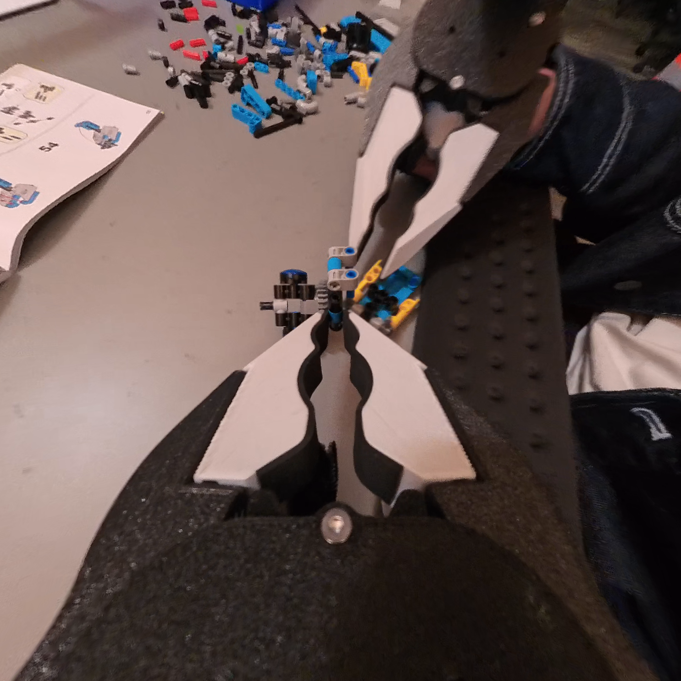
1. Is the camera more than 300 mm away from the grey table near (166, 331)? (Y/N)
N.
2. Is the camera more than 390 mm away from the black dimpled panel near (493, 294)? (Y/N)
N.
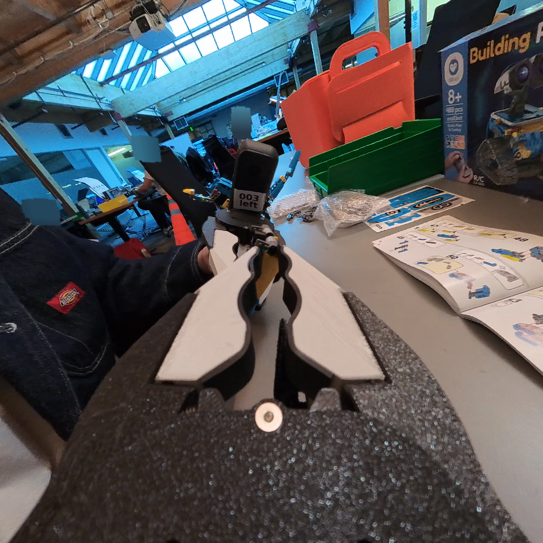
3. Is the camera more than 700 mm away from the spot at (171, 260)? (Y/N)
N.
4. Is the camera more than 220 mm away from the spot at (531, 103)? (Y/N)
Y.
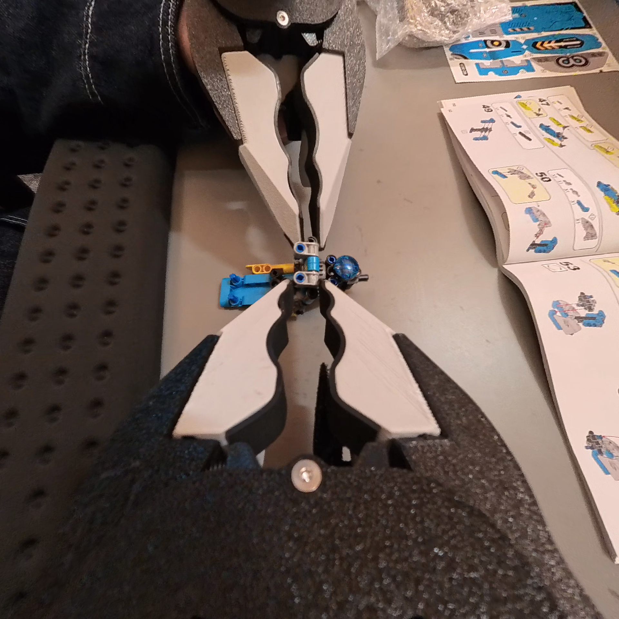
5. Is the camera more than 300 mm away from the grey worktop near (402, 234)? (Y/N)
N.
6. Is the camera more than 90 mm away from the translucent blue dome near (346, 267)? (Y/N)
Y.
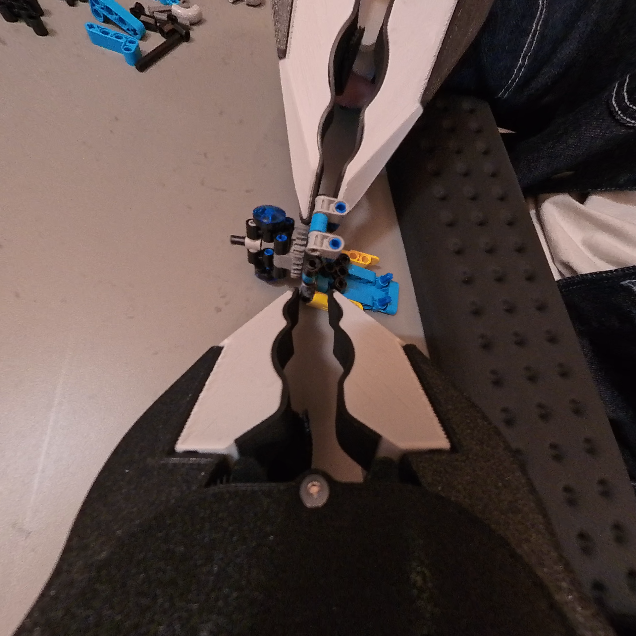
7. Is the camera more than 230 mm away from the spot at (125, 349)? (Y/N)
N.
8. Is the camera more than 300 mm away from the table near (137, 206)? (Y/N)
N.
